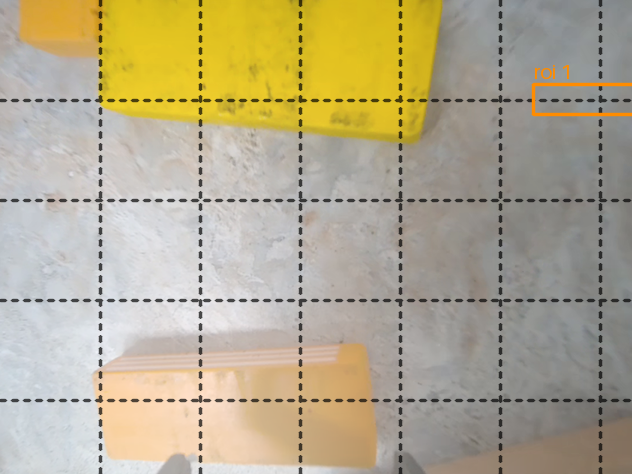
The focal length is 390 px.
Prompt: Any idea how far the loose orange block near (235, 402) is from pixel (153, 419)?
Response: 29 millimeters

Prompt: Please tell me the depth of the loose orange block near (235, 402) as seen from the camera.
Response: 110 millimeters

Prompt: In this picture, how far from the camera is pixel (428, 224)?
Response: 112 millimeters

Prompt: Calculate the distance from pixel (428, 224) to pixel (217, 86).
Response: 68 millimeters

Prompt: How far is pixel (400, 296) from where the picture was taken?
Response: 115 millimeters

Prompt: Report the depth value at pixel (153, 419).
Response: 116 millimeters

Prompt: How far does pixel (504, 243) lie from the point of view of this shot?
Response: 109 millimeters

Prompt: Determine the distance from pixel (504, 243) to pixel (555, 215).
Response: 13 millimeters

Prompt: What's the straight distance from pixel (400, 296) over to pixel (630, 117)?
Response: 68 millimeters

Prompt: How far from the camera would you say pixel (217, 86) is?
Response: 104 millimeters

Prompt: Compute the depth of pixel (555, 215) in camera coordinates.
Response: 106 millimeters

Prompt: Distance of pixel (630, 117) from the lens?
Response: 102 millimeters

